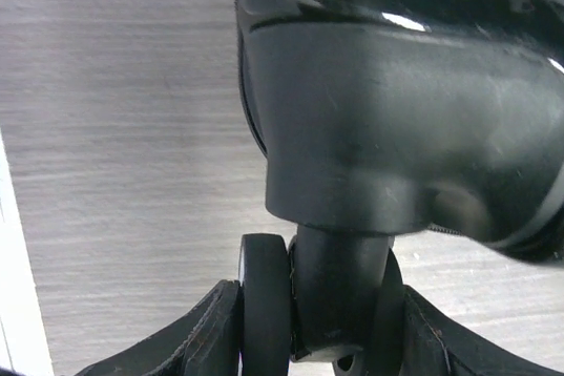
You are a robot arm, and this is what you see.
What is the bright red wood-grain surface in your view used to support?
The wood-grain surface isn't bright red; it is grey.
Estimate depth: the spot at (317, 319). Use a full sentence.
The spot at (317, 319) appears at a camera distance of 4.5 inches.
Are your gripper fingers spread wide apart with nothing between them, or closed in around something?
They are closed in around a dark, narrow part.
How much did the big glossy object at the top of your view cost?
I can't tell its price from the photo.
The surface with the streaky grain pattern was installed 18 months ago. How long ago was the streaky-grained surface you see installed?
18 months ago
